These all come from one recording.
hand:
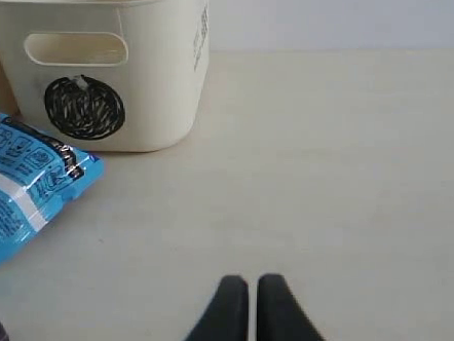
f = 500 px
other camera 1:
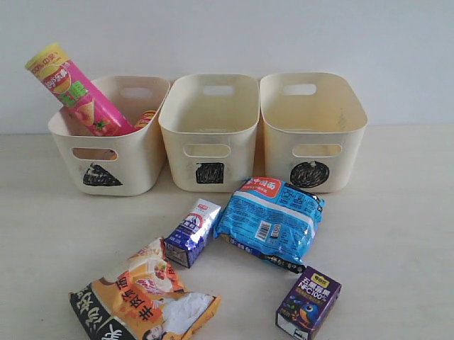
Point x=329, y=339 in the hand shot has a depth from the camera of 30 centimetres.
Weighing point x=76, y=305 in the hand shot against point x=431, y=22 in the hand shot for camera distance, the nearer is point x=76, y=305 in the hand shot.
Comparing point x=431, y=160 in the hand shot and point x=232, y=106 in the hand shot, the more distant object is point x=232, y=106 in the hand shot.
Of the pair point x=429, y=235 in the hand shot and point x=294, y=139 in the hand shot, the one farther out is point x=294, y=139 in the hand shot.
